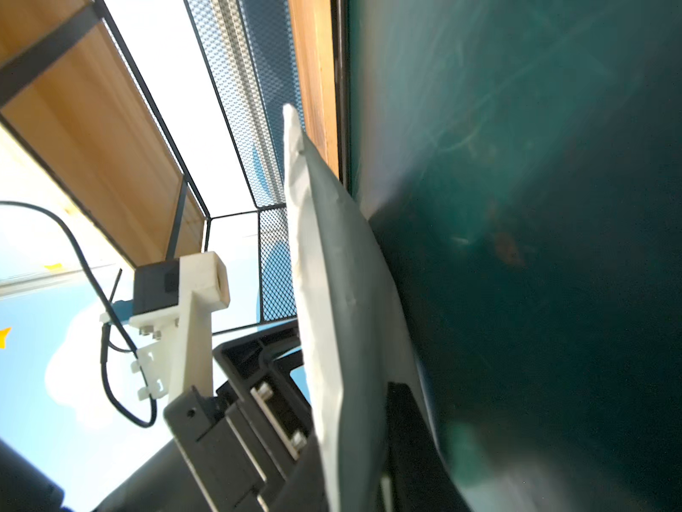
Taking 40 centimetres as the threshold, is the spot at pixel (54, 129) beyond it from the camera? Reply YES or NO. NO
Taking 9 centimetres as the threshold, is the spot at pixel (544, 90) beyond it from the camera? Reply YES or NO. NO
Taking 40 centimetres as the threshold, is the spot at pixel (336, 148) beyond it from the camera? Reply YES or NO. NO
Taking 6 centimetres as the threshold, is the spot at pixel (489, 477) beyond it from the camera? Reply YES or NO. YES
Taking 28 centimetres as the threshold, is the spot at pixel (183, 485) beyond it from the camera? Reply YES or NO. NO
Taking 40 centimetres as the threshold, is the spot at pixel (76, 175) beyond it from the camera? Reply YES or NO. NO
